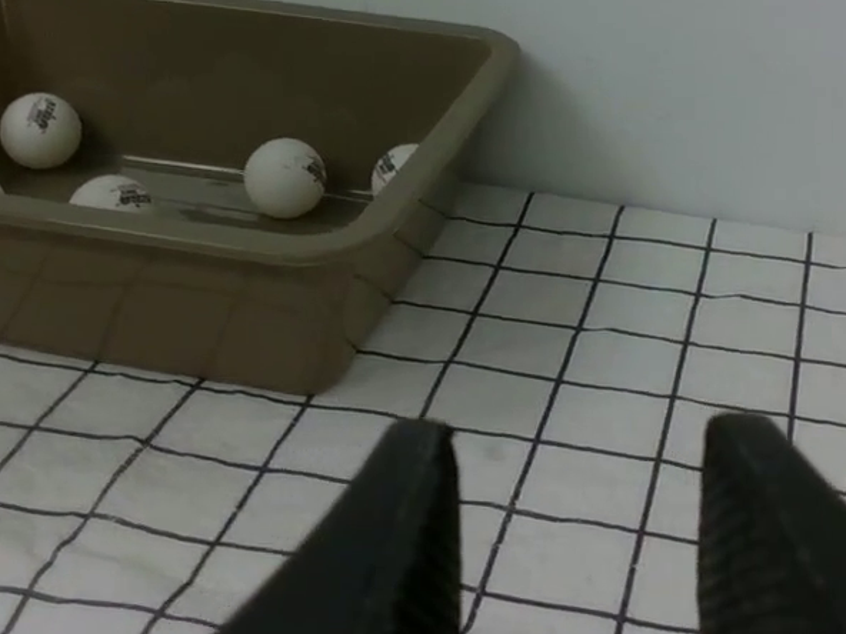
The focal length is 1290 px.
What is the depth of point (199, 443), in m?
0.496
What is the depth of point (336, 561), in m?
0.090
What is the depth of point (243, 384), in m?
0.527
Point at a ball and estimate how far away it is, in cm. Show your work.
Position in the image: (286, 170)
Edges: (245, 178), (326, 178)
Apparent size = 326 - 245 = 81 px
Physical size ≈ 3.9 cm
Distance = focal length × physical size / apparent size = 1290 × 3.9 / 81 = 62.1 cm
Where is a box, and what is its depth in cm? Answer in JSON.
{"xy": [203, 292], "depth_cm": 49.4}
